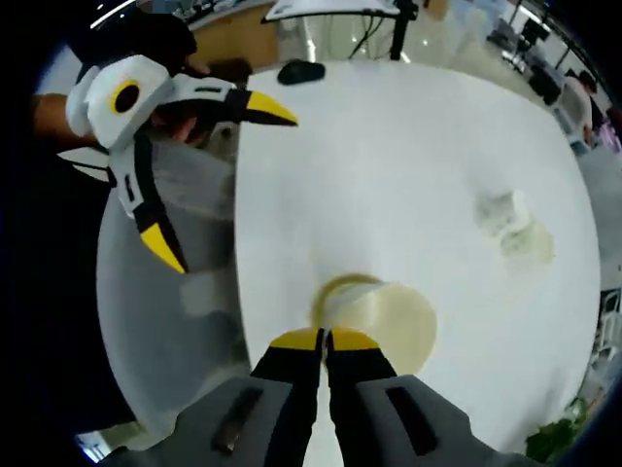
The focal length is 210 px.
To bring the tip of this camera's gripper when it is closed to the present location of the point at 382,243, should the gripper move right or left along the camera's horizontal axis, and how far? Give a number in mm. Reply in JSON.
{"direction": "right", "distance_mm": 68}

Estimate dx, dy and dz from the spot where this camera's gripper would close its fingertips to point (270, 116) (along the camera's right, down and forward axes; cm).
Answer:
(-5.4, -15.7, 2.3)

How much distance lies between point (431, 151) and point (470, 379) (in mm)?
382

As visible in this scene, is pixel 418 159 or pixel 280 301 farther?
pixel 418 159

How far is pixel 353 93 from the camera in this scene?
31.5 centimetres

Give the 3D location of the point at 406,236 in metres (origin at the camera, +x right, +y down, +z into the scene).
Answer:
(0.113, 0.001, 0.257)

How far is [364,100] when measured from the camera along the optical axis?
31.0 cm

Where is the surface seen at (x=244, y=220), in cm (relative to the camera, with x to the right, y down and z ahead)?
(-10.7, -2.3, 27.6)

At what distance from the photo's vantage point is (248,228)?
27.3 cm

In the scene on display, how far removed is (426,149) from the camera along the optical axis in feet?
0.926

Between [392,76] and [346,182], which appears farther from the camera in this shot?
[392,76]

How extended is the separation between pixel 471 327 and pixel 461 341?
0.027 meters

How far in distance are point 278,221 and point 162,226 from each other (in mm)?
159

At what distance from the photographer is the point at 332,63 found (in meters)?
0.342

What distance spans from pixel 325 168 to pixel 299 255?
12.7cm

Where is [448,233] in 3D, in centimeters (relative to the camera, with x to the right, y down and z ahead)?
(18.1, -0.5, 25.3)

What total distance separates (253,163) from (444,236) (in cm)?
30.3

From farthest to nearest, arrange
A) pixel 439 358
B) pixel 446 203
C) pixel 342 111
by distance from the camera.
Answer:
pixel 342 111 > pixel 446 203 > pixel 439 358

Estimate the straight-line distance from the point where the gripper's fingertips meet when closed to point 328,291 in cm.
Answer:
12.2

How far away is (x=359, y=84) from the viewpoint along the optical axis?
0.321 metres

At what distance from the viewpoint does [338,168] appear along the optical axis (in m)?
0.282

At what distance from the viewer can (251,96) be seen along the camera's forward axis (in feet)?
0.451

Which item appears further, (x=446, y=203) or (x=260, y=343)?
(x=446, y=203)

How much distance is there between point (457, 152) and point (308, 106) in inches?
10.77

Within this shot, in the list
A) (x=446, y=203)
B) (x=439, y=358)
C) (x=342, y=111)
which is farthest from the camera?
(x=342, y=111)

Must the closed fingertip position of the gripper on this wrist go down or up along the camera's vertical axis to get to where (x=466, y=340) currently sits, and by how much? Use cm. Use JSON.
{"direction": "down", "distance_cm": 9.8}

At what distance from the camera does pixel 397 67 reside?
333mm
